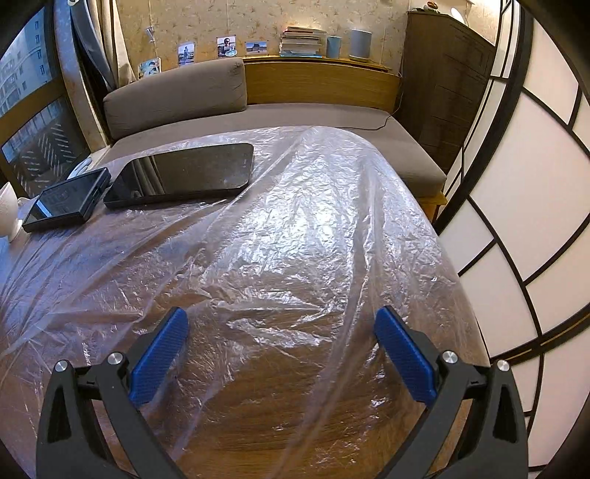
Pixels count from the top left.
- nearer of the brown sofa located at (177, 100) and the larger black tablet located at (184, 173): the larger black tablet
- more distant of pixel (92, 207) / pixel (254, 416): pixel (92, 207)
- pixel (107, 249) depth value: 132mm
